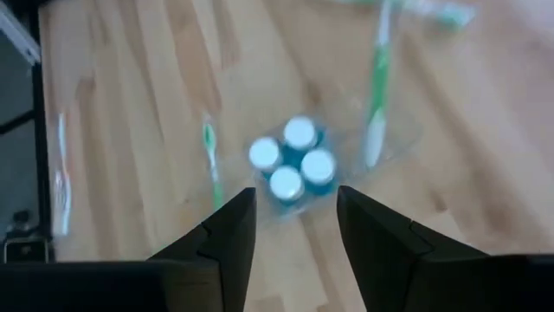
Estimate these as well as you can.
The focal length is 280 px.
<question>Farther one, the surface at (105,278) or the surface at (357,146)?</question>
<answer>surface at (357,146)</answer>
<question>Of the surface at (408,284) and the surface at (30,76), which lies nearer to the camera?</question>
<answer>surface at (408,284)</answer>
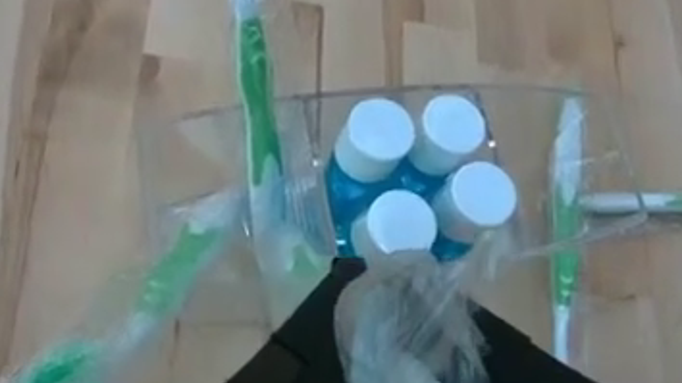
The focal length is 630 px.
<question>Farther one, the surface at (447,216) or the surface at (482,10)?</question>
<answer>surface at (482,10)</answer>
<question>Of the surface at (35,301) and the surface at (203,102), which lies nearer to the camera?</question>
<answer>surface at (35,301)</answer>
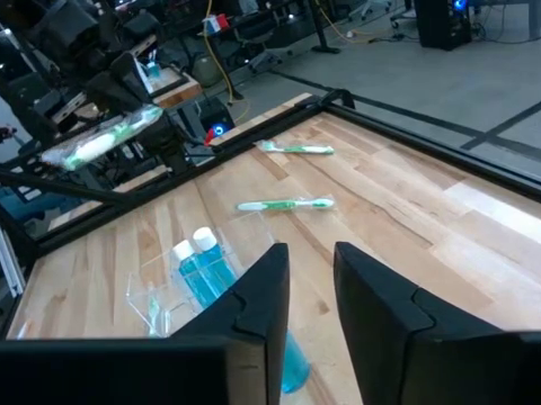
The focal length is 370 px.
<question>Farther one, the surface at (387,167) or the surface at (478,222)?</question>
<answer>surface at (387,167)</answer>
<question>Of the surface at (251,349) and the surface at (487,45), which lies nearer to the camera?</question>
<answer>surface at (251,349)</answer>
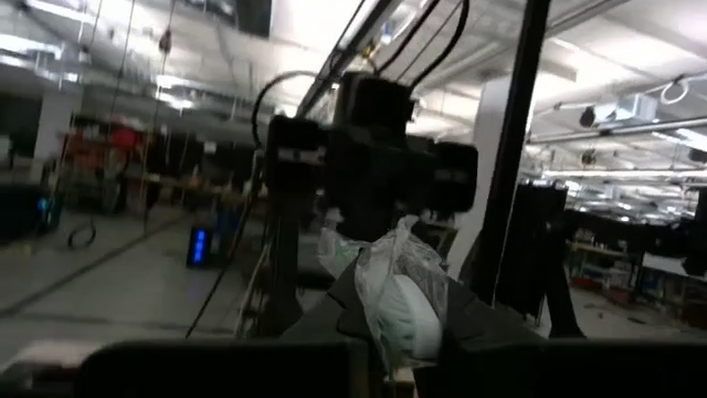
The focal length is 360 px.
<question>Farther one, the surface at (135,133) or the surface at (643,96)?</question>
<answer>surface at (135,133)</answer>
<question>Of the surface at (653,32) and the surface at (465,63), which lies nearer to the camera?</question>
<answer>surface at (653,32)</answer>
